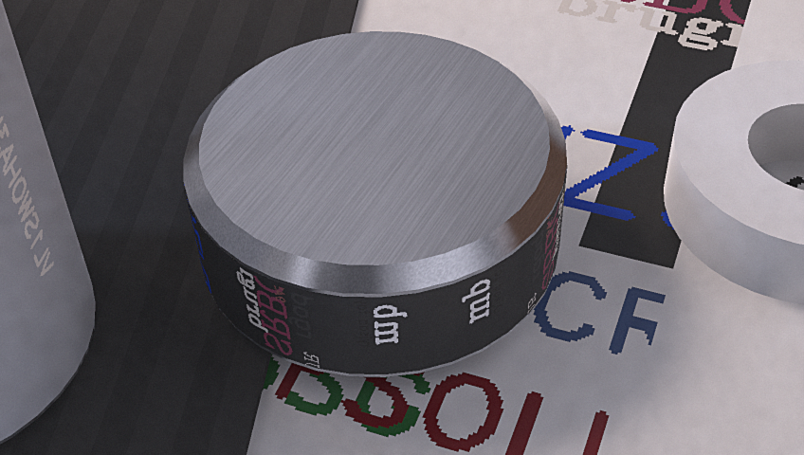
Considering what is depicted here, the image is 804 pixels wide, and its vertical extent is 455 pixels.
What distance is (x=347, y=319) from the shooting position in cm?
24.3

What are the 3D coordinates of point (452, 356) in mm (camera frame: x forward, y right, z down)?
(257, 11, 28)

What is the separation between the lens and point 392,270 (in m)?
0.237

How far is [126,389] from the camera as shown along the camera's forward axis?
0.261 meters

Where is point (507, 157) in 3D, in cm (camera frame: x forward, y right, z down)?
(25.8, 2.3, -1.5)

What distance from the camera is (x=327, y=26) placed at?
352mm

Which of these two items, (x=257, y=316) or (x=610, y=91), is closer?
(x=257, y=316)

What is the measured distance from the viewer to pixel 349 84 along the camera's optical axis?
27.7cm

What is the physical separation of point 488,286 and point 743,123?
0.088 meters

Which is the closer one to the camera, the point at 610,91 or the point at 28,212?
the point at 28,212

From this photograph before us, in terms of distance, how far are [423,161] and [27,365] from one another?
92 millimetres

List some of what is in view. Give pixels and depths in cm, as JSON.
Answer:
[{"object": "can", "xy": [376, 202], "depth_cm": 25.0}]

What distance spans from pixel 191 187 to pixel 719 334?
12.2cm

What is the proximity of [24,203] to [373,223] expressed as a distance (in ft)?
0.223

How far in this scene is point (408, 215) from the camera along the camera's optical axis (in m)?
0.247

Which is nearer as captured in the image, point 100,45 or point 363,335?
point 363,335

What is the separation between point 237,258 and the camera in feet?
0.804

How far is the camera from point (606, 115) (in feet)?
1.064
